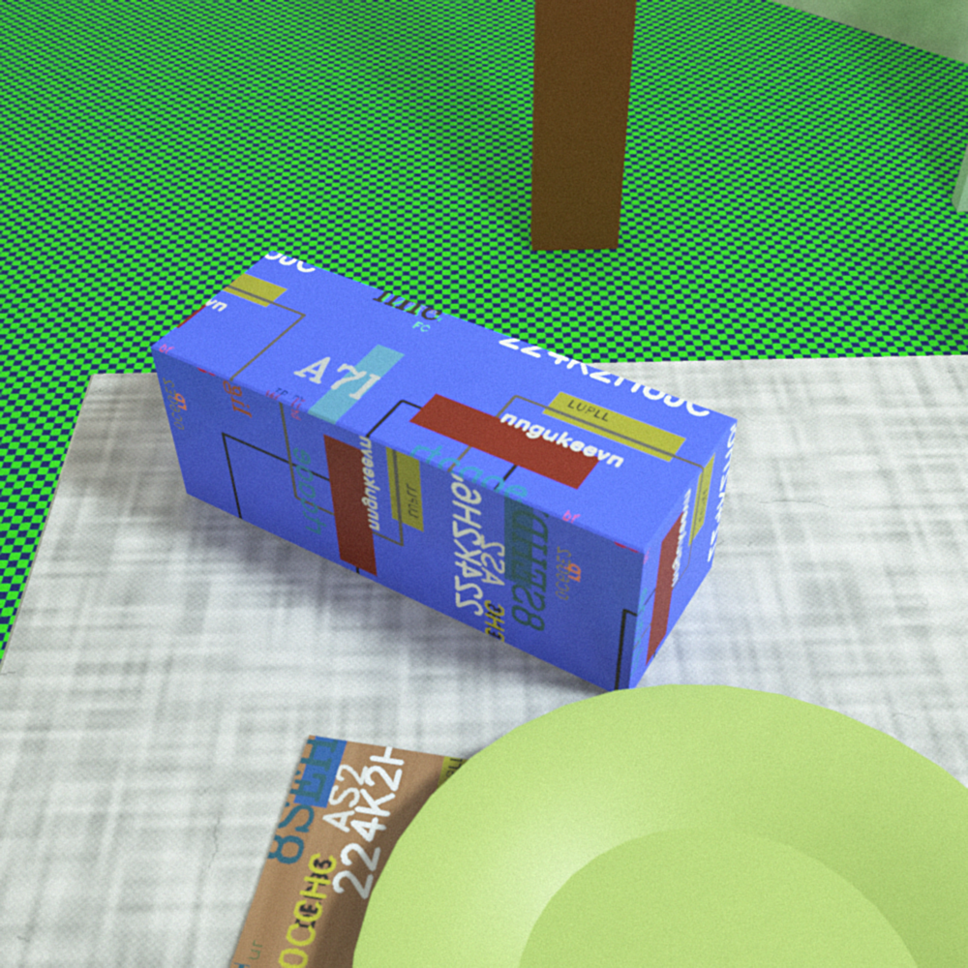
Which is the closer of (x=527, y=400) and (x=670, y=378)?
(x=527, y=400)

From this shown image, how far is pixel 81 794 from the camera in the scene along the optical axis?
38.9 cm

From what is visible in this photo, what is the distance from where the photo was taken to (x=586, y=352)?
2.008m

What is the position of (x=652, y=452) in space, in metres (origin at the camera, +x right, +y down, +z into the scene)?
(0.052, -0.010, 0.390)

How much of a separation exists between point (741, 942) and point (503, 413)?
172 millimetres

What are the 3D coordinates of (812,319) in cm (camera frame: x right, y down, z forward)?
(53.9, -26.9, 206.3)

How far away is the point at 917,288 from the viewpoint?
212.0 centimetres

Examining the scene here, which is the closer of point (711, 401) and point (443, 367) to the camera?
point (443, 367)

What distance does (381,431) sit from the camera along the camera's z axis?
15.69 inches

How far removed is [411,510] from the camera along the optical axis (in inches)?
16.10

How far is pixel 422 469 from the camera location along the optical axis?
0.392 m

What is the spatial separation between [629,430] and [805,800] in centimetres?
12.4

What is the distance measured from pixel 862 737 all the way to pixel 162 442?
288 millimetres

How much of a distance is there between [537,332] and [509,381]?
1647mm

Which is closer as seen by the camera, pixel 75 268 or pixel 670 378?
pixel 670 378

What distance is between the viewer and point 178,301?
211.7 centimetres

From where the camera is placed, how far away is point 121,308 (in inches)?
82.89
